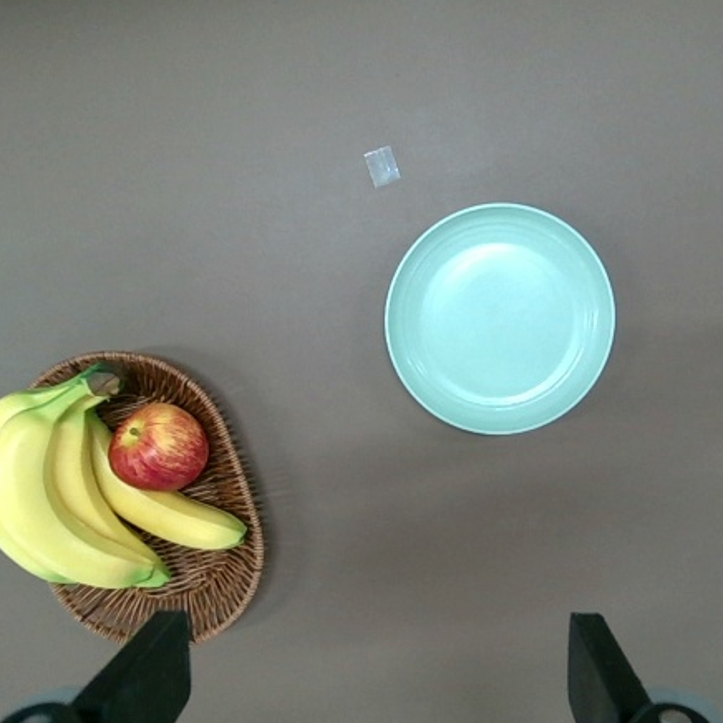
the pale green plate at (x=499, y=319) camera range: 57.1 centimeters
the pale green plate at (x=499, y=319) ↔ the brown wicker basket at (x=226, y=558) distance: 33.1 centimeters
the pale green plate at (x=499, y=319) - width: 19.8 centimeters
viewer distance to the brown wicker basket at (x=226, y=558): 58.8 centimeters
